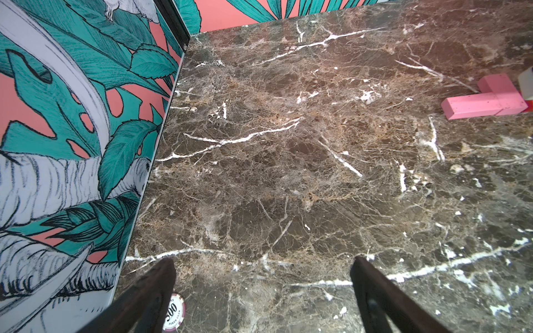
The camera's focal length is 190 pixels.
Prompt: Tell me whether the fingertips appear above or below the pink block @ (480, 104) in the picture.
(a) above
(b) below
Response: (b) below

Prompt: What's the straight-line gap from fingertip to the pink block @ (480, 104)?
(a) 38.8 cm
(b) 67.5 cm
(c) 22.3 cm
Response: (a) 38.8 cm

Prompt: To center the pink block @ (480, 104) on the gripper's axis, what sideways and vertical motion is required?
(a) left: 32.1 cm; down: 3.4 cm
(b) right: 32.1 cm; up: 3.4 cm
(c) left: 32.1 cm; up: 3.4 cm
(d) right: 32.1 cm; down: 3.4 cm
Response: (b) right: 32.1 cm; up: 3.4 cm

